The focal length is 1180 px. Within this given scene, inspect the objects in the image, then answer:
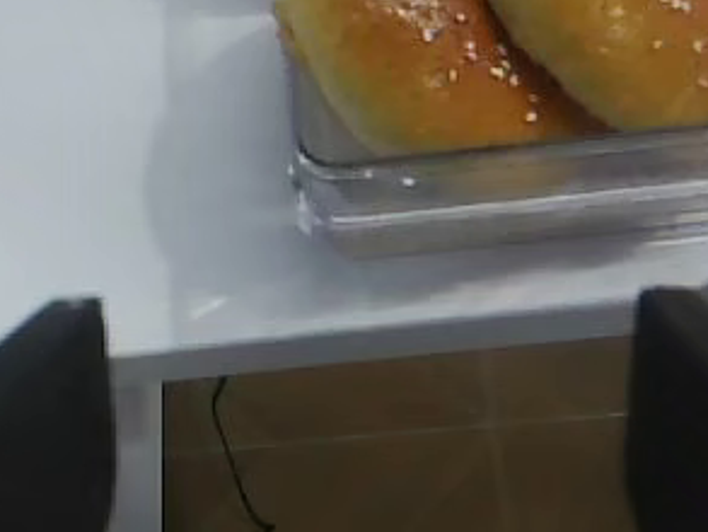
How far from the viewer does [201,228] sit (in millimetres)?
302

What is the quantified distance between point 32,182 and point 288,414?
0.846m

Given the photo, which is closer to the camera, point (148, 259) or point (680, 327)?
point (680, 327)

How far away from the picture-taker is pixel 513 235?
0.940 feet

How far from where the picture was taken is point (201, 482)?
111.5cm

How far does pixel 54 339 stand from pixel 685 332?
0.056 metres

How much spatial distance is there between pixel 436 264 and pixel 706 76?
79mm

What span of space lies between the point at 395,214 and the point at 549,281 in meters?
0.052

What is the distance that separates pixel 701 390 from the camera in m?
0.100

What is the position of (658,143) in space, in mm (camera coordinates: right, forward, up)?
(66, 255, 26)

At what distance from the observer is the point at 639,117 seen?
0.849 ft

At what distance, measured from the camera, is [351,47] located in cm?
25.4

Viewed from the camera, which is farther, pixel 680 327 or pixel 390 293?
pixel 390 293

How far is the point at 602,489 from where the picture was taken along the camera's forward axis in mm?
1091

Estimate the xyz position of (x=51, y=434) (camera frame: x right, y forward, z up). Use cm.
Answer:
(-2.6, 10.3, -1.4)

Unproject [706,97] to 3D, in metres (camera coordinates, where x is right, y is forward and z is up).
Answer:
(0.079, 0.262, 0.037)

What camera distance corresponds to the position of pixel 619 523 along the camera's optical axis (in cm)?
107.6

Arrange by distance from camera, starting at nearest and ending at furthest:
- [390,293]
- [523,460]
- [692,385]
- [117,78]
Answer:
1. [692,385]
2. [390,293]
3. [117,78]
4. [523,460]

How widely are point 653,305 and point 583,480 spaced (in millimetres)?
1015

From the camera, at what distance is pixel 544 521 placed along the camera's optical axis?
3.550ft

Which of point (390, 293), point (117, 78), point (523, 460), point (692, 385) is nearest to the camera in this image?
point (692, 385)

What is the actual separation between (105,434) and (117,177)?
0.198 meters

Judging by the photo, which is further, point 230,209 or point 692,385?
point 230,209
